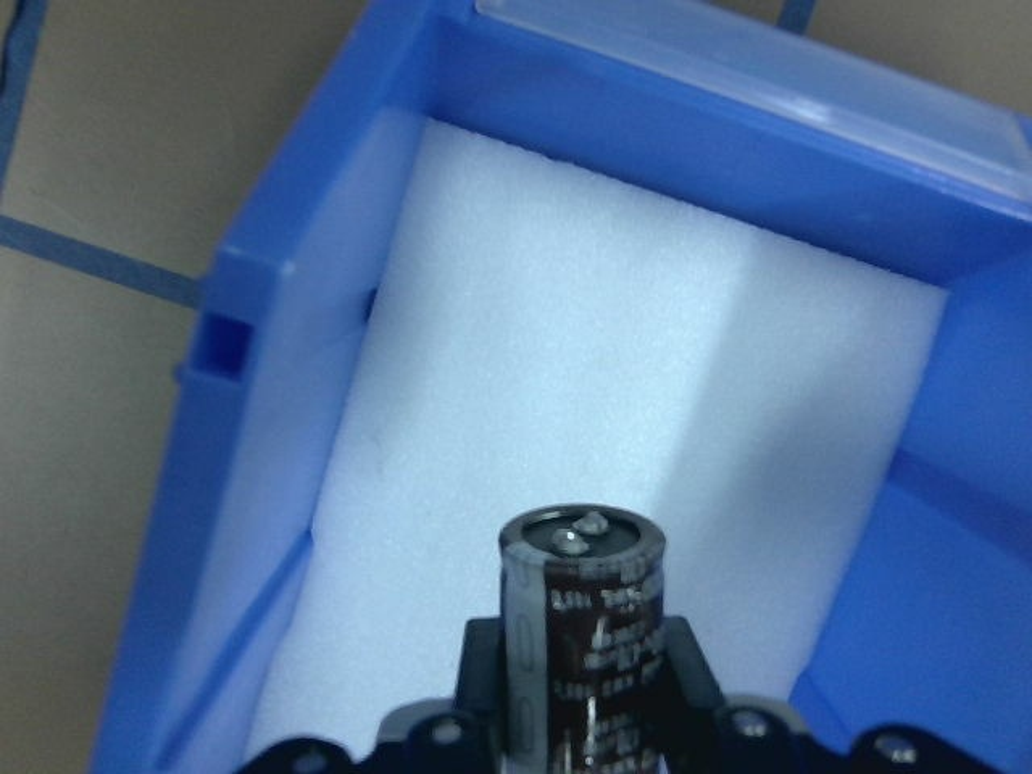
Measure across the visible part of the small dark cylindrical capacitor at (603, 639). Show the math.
True size ≈ 2.9 cm
Edges: (505, 639), (661, 639)
Size in pixels = 661 − 505 = 156 px
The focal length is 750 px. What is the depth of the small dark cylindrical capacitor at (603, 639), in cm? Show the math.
Distance = focal length × true size ÷ size in pixels = 750 × 2.9 ÷ 156 = 13.9 cm
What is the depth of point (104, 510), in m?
0.278
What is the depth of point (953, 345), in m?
0.260
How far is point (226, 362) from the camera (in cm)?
14.8
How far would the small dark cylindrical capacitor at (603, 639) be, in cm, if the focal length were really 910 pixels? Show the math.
Distance = focal length × true size ÷ size in pixels = 910 × 2.9 ÷ 156 = 16.9 cm
